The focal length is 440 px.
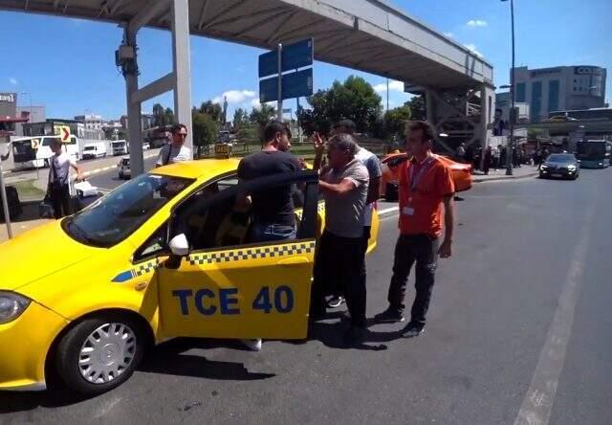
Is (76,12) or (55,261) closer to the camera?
(55,261)

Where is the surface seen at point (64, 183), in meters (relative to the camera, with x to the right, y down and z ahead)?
(-4.16, -0.50, 7.59)

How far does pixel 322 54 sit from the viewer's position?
58.1 feet

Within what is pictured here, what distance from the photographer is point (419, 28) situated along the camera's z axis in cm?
1922

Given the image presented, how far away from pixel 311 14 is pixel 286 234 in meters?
10.4

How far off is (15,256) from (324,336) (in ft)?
7.86

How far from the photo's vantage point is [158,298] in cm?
301

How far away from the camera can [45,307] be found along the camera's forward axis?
2574mm

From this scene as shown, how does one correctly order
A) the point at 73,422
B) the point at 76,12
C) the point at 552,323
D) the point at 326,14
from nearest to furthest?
the point at 73,422
the point at 552,323
the point at 76,12
the point at 326,14

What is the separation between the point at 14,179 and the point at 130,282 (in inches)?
1179

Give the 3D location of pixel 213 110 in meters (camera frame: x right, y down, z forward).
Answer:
(-14.12, -15.58, 67.50)

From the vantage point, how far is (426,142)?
361 cm

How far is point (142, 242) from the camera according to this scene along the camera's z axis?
296cm

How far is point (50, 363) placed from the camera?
2.79m

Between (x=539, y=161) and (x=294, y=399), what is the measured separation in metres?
38.4

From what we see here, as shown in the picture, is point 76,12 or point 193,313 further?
point 76,12

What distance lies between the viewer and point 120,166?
1090 inches

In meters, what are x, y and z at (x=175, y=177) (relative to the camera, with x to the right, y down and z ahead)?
(-1.04, -0.28, 3.51)

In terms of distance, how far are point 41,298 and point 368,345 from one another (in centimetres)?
239

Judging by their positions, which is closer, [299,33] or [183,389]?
[183,389]

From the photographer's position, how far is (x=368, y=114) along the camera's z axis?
51.9 meters

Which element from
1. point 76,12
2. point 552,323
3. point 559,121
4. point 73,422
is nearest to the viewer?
point 73,422

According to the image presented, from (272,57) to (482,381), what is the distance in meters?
7.66
